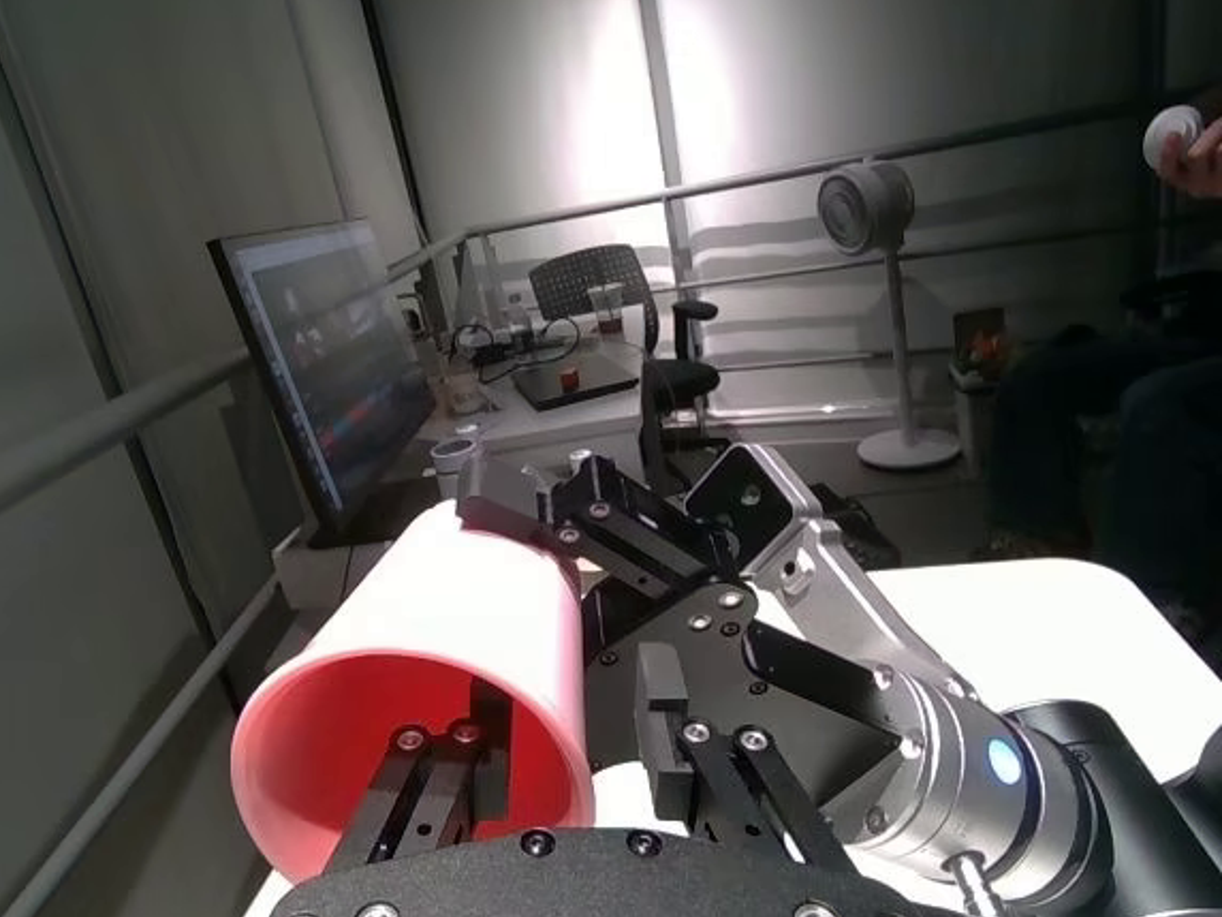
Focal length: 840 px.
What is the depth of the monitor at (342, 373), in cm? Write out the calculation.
Real size ≈ 35.3 cm
Edge pixels: (287, 232), (382, 472)
Size in the image = √((382 - 287)² + (472 - 232)²) = 258 px
Depth = focal length · real size / size in the image = 840 · 35.3 / 258 = 114.9 cm
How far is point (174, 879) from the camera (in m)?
1.24
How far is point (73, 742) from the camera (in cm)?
106.6
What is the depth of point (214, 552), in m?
1.46
